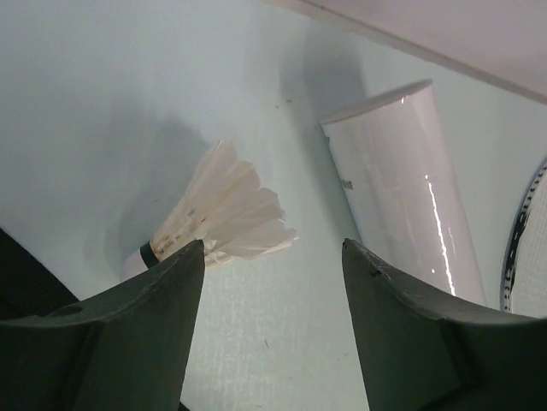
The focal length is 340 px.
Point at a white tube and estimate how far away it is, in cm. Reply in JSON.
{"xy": [388, 147], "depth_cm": 17.8}
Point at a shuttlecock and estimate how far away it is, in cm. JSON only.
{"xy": [225, 210], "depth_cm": 18.0}
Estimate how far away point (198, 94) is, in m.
0.182
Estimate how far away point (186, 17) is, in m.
0.176
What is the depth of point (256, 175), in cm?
19.9
